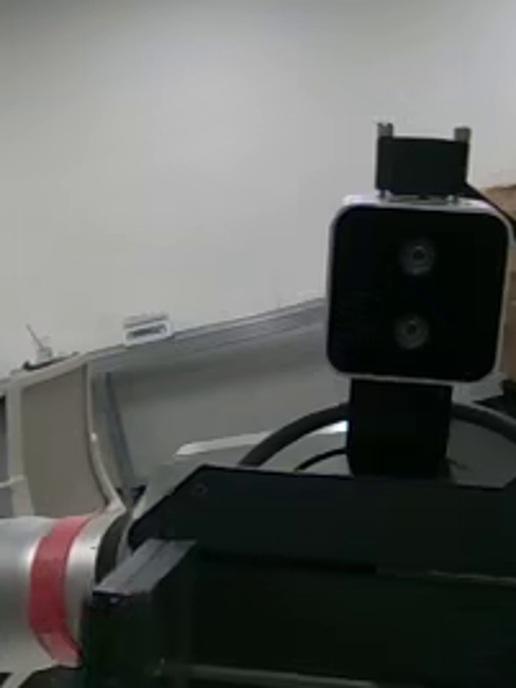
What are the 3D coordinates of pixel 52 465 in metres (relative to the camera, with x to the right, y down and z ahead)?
(-0.608, 0.362, 2.976)

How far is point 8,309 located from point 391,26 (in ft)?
7.59

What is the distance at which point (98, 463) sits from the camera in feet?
10.53

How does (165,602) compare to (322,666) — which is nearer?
(165,602)

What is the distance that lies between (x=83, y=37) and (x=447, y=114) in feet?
5.92

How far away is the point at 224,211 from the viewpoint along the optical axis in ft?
16.19

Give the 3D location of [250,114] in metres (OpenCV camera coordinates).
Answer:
(-0.038, -1.112, 4.931)

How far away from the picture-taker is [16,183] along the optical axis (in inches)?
191.17

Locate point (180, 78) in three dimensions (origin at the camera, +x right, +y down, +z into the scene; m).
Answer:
(-0.372, -1.280, 4.904)

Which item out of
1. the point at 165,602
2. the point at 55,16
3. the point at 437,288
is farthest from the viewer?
the point at 55,16

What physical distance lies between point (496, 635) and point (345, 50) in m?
4.99

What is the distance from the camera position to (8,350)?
16.015 ft

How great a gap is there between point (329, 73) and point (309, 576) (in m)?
4.94

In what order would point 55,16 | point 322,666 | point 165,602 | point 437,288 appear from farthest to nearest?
1. point 55,16
2. point 437,288
3. point 322,666
4. point 165,602

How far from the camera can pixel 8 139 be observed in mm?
4846

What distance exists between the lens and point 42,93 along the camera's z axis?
485.5 centimetres

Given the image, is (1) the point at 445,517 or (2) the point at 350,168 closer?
(1) the point at 445,517

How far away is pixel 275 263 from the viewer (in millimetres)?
4961

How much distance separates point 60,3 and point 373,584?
5.03 m

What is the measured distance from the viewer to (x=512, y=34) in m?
5.01

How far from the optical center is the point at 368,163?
195.91 inches

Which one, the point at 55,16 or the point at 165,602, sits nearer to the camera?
the point at 165,602

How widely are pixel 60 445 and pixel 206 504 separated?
287.6 cm
